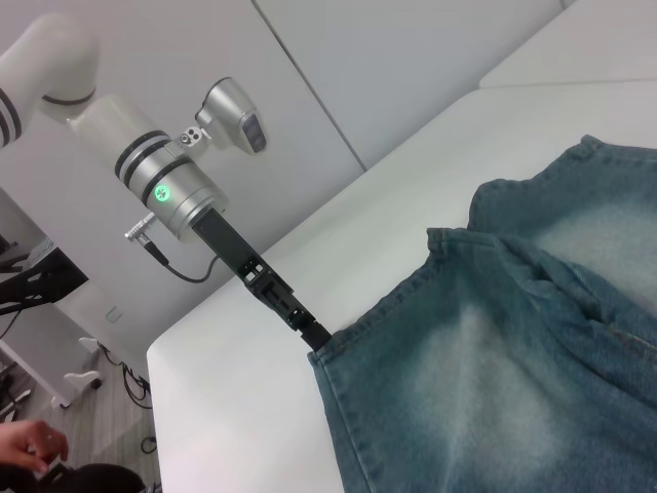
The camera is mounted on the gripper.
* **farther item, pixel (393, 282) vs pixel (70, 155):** pixel (70, 155)
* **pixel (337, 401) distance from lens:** 47.9 centimetres
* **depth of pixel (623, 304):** 33.8 centimetres
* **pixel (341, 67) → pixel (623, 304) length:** 61.5 centimetres
